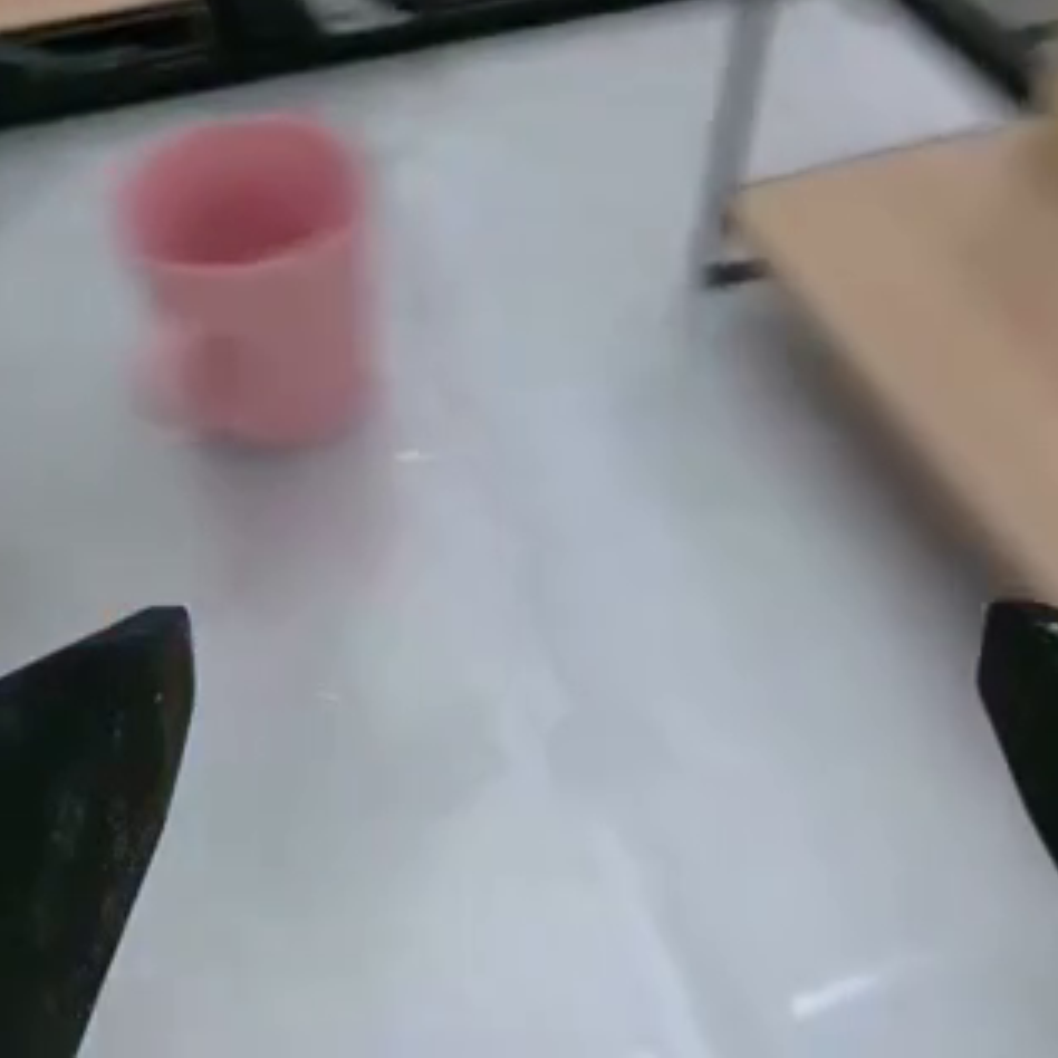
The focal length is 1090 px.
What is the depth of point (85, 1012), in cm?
8.5
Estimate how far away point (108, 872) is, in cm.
8.8
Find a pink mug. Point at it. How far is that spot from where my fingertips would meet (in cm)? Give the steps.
Where the fingertips would meet: pixel (584, 644), depth ≈ 10.9 cm
Pink mug: pixel (252, 276), depth ≈ 34.0 cm
Ahead = object depth - fingertip depth = 34.0 - 10.9 = 23.1 cm
Right of the fingertips ≈ -8.2 cm
Down from the fingertips ≈ -7.6 cm
Straight-line distance = √(ahead² + right² + down²) = √(23.1² + (-8.2)² + (-7.6)²) = 25.7 cm
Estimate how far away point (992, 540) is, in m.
0.338
